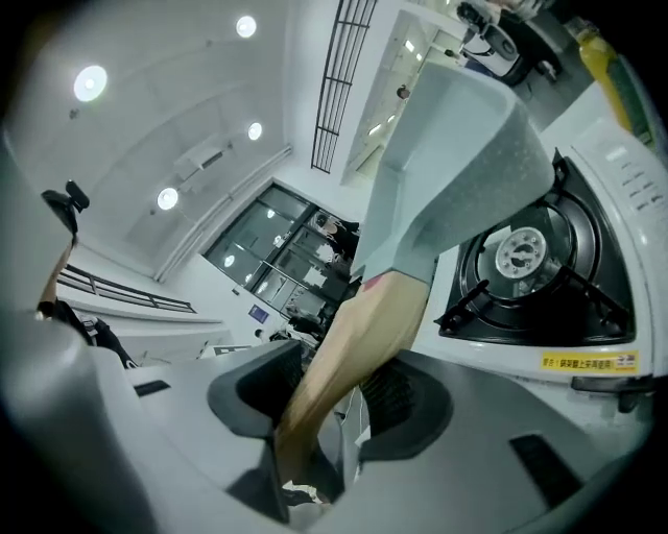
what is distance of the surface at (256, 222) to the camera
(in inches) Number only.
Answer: 198.1
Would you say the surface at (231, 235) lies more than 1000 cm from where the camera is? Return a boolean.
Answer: False
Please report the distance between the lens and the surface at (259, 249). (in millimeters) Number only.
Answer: 4723
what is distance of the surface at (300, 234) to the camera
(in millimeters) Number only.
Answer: 5041
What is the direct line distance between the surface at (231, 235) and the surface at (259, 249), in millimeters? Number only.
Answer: 1205
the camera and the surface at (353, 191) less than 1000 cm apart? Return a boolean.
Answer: True
